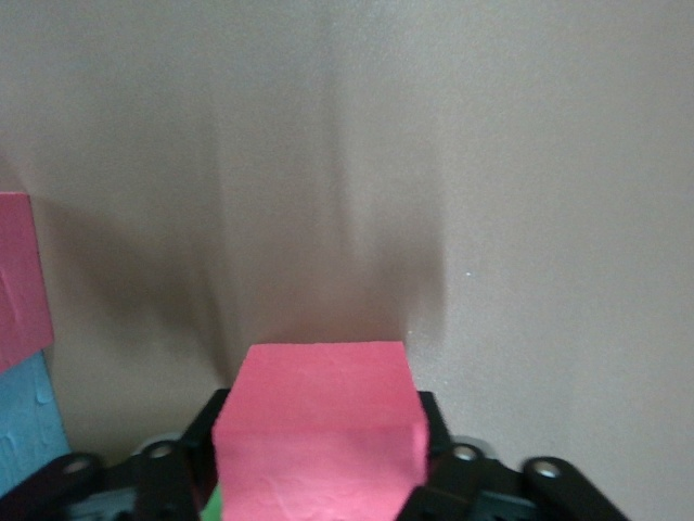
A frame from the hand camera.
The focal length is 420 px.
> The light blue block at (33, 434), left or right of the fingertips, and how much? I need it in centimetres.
Left by 11.1 centimetres.
